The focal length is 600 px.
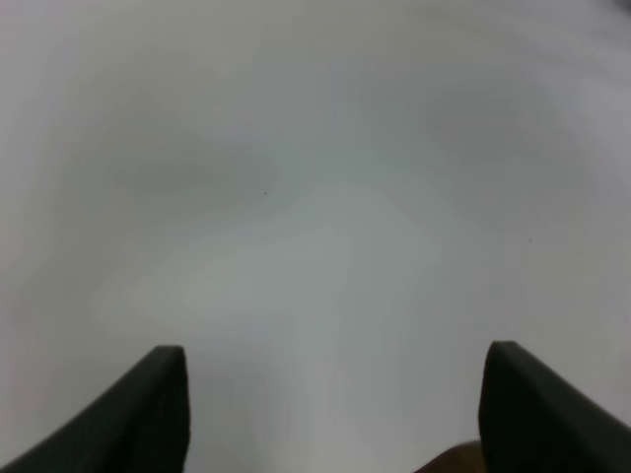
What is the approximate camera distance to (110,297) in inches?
13.71

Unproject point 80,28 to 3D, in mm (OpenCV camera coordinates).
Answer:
(-179, -158, 450)

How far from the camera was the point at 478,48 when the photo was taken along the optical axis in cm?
47.1

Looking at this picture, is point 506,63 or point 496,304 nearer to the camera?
point 496,304

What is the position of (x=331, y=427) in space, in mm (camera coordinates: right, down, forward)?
(6, 100, 321)

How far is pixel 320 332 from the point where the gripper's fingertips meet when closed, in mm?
224

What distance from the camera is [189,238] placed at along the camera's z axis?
371 mm

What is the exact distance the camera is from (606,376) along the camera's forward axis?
34.6 centimetres

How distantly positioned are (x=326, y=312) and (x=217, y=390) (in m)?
0.08

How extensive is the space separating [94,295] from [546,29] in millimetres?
398

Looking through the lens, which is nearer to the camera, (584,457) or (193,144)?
(584,457)

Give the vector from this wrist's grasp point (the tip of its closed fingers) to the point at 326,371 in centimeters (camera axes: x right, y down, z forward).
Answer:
(0.0, 4.3, 21.2)

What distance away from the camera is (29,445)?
8.4cm

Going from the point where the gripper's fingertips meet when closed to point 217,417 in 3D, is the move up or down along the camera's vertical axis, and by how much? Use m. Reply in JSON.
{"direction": "down", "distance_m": 0.064}

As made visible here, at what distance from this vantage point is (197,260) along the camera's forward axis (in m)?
0.36

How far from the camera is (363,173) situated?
0.40 m

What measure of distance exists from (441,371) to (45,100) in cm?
31.8

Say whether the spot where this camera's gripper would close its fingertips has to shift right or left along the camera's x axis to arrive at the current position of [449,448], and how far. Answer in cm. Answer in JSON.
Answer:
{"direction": "right", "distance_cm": 6.5}

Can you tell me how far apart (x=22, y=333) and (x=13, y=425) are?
0.165 feet

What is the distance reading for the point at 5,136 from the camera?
398mm

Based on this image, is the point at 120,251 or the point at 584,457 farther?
the point at 120,251

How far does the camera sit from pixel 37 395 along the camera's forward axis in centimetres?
31.8

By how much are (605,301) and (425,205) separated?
124 mm

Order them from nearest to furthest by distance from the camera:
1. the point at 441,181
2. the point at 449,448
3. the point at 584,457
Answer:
the point at 584,457
the point at 449,448
the point at 441,181

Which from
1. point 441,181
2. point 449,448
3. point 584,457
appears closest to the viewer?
point 584,457

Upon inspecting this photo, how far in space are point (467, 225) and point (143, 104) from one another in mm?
237

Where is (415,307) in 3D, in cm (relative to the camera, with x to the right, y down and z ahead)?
(5.7, 4.1, 35.9)
